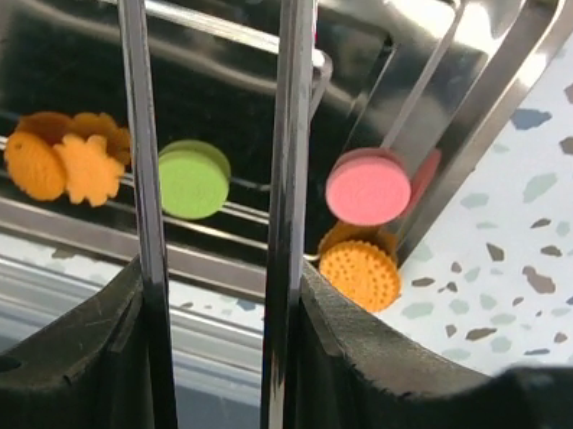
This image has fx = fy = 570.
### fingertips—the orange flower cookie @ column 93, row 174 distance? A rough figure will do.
Roughly 18 cm.

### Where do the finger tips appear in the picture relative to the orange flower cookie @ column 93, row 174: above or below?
Below.

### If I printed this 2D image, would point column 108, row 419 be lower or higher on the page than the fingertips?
Lower.

